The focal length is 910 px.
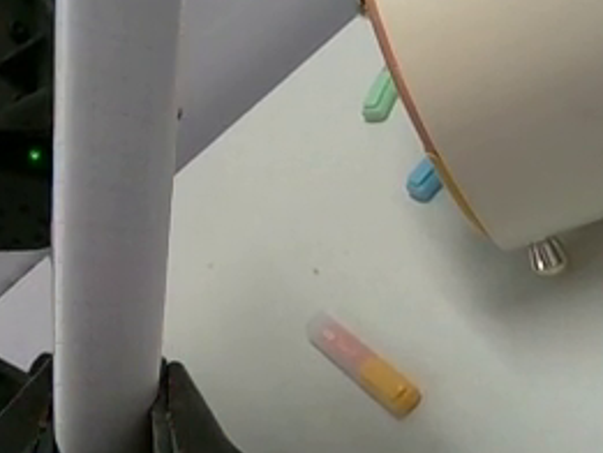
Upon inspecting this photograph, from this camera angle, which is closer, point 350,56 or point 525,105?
point 525,105

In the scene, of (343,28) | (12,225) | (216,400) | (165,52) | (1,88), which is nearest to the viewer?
(165,52)

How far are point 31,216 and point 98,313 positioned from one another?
1.286ft

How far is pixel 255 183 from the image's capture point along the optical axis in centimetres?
88.0

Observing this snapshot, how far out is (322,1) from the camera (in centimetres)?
98.2

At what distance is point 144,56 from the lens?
0.105 metres

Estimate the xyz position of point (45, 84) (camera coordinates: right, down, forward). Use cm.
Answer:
(-10.3, -5.8, 35.8)

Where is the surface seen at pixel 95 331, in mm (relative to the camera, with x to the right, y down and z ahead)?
(-25, 13, 107)

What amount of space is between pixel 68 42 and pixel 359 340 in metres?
0.602

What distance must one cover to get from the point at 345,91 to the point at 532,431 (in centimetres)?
40.9

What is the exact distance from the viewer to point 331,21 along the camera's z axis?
0.999 meters

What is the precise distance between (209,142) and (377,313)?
1.245 ft

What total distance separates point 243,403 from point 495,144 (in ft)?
1.035

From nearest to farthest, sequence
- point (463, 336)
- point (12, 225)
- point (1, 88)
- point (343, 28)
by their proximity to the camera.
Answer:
point (1, 88) → point (12, 225) → point (463, 336) → point (343, 28)

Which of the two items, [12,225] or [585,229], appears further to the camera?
[585,229]

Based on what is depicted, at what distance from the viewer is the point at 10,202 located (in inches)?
18.50

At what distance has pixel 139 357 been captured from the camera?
4.30 inches

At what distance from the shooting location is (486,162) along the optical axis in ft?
1.703

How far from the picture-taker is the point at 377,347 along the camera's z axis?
2.248ft

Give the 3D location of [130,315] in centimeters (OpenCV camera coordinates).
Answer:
(-2.1, 1.1, 10.8)

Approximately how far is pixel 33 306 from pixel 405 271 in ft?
1.434

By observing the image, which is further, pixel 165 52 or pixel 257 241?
pixel 257 241

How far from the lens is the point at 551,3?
0.476 metres
